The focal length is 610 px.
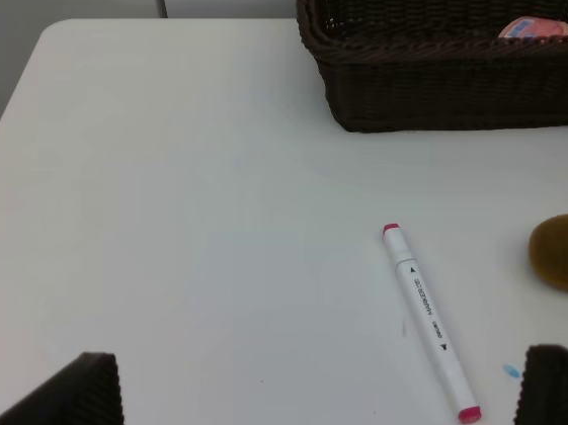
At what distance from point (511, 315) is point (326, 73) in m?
0.23

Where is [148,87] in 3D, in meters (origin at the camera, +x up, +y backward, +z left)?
(0.121, -0.603, 0.132)

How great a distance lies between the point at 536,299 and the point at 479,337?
55mm

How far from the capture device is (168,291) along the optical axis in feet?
1.45

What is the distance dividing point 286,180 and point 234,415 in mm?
205

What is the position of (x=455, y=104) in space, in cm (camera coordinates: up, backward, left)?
(9.2, -52.2, -14.5)

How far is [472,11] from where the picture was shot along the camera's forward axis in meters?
0.65

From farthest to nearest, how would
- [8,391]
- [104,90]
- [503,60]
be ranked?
1. [104,90]
2. [503,60]
3. [8,391]

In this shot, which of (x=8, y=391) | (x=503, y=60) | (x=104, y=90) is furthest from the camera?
(x=104, y=90)

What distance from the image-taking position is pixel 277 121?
56.6 centimetres

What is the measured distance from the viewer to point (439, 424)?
370 mm

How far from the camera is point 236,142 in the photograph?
54.8cm

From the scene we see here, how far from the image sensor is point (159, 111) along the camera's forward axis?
1.896 feet

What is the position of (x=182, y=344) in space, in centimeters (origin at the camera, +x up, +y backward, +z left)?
(-8.8, -41.1, 6.7)

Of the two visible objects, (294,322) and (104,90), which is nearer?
(294,322)

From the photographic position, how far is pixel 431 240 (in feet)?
1.53

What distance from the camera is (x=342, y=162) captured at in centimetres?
52.8

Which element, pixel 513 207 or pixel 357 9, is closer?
pixel 513 207

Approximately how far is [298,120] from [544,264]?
250 millimetres

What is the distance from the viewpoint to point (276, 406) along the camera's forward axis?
15.00 inches

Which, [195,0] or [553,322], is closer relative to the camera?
[553,322]

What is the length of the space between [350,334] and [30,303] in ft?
0.73

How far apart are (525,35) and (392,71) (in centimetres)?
19.0
